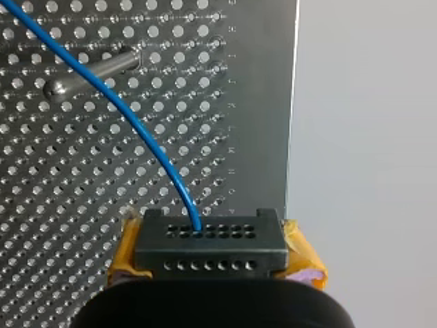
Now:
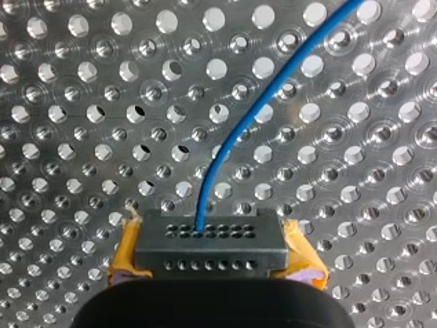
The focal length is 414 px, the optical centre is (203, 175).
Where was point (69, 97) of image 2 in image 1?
out of view
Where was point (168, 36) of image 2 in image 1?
[27, 135]
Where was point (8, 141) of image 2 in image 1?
out of view
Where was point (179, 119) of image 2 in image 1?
[36, 173]
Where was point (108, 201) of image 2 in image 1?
[0, 217]
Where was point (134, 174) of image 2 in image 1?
[14, 201]
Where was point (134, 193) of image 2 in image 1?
[14, 212]
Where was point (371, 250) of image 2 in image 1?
hidden
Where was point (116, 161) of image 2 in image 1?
[4, 195]
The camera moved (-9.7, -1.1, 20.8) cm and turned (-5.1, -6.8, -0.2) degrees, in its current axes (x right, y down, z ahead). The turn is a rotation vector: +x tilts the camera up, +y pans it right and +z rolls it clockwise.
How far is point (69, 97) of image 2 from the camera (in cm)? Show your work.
In image 1: out of view, so can't triangulate
Estimated depth ≈ 19.9 cm
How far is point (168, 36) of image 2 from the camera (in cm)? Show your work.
In image 1: (27, 135)
Lens distortion: small
With the camera's turn undone = (27, 135) rotated by (5.1, 6.8, 0.2) degrees = (81, 99)
Disparity in x = 81 - 168 = -87 px
Pixels from centre = 81 - 203 = -122 px
Depth = (focal length × move right - pixels from centre × move ahead) / disparity = (414 × (-9.7) - (-122) × 20.8) / (-87) = (-4015.8 - (-2537.6)) / (-87) = -1478.2 / (-87) = 17.0 cm
